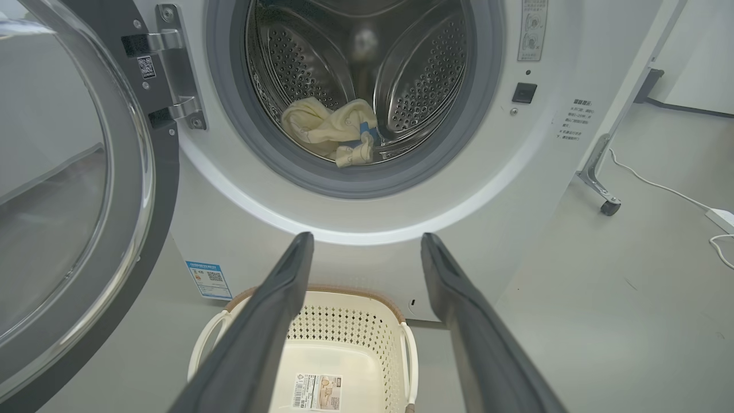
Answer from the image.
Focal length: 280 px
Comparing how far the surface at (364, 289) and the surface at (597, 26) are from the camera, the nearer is the surface at (597, 26).
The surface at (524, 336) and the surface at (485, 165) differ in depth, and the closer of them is the surface at (485, 165).
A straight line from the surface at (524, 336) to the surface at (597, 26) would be 53.3 cm long.
